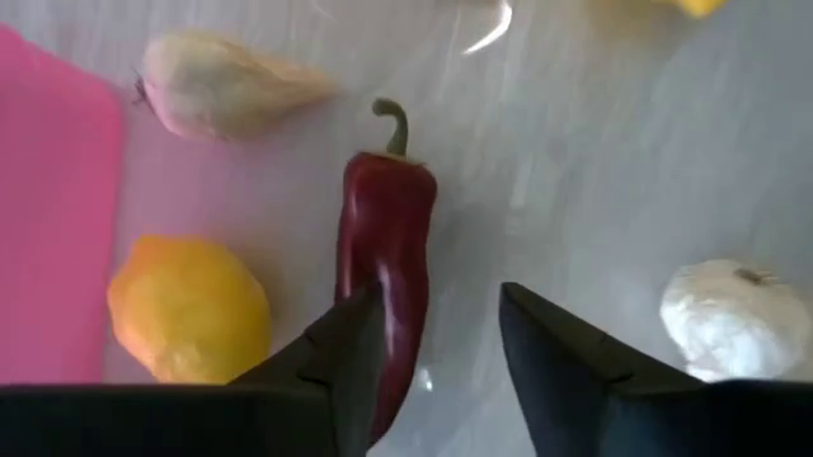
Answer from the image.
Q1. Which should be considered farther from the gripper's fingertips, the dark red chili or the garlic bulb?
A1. the garlic bulb

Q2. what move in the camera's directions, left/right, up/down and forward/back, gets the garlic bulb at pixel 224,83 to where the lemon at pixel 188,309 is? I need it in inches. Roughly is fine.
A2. 1 in to the left, 3 in down, 0 in forward

